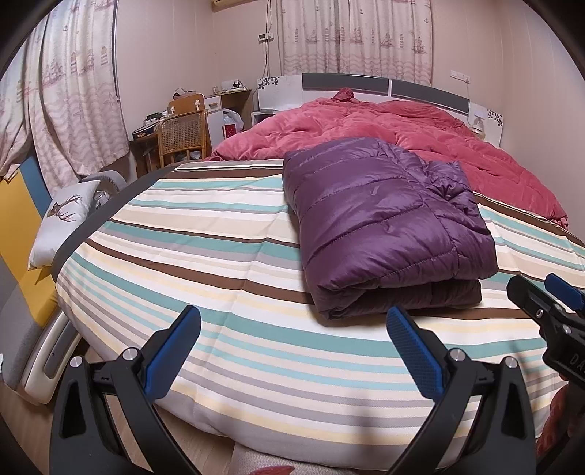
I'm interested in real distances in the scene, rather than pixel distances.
The segment joining point <439, 117> and point <109, 296> has a length of 229.4 centimetres.
Point <439, 117> lies at roughly 142.2 centimetres from the camera.
The real-world distance between point <217, 357> and point <444, 282> is approximately 26.0 centimetres.
